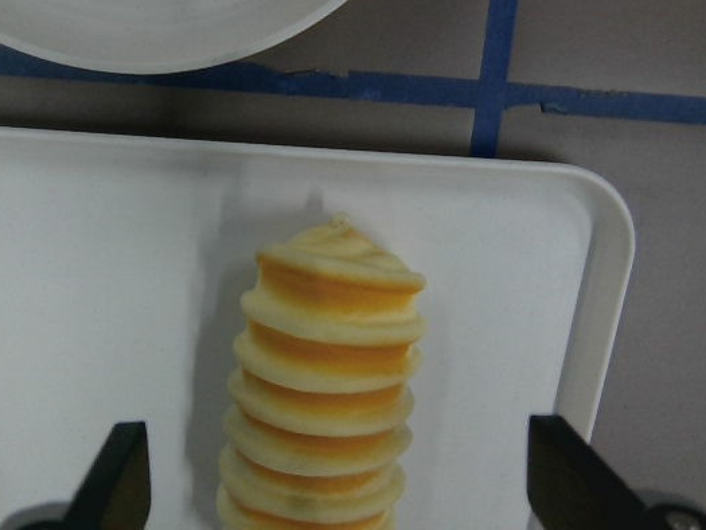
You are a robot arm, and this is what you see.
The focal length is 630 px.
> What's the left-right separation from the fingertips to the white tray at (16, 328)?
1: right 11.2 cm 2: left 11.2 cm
2
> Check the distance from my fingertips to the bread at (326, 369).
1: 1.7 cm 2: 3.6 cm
2
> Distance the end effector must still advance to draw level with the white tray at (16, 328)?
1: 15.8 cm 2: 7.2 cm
2
